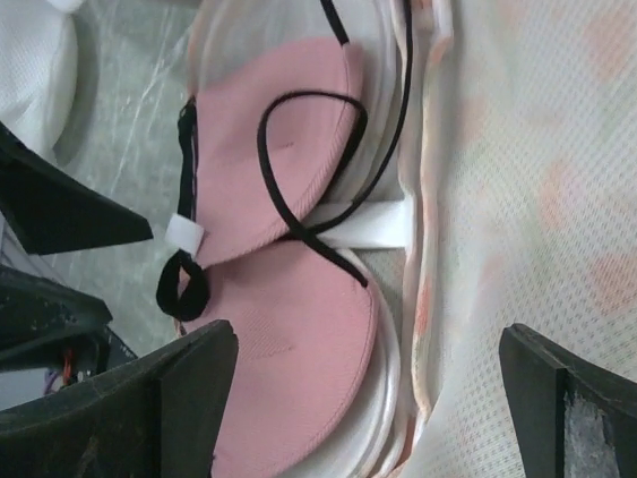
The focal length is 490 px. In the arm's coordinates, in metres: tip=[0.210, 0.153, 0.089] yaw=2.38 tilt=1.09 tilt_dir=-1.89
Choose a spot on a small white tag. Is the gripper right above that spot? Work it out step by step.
Small white tag: at (186, 232)
Where the gripper would land: (470, 323)
Error right in the image ≈ -0.143 m
Error up in the image ≈ 0.044 m
Image right, in the arm's axes = (cos(yaw), sin(yaw)) = (cos(2.38), sin(2.38)) = (-0.724, 0.690)
Image up, in the arm's axes = (-sin(yaw), cos(yaw)) = (-0.690, -0.724)
Move = error right * image right + error up * image up = -0.143 * (-0.724, 0.690) + 0.044 * (-0.690, -0.724) = (0.073, -0.131) m
Goal = tip + move = (0.210, 0.153) + (0.073, -0.131) = (0.283, 0.022) m
Distance to move = sqrt(0.073^2 + (-0.131)^2) = 0.150 m
Lined up (within 0.02 m)? 0.150 >= 0.02, so no
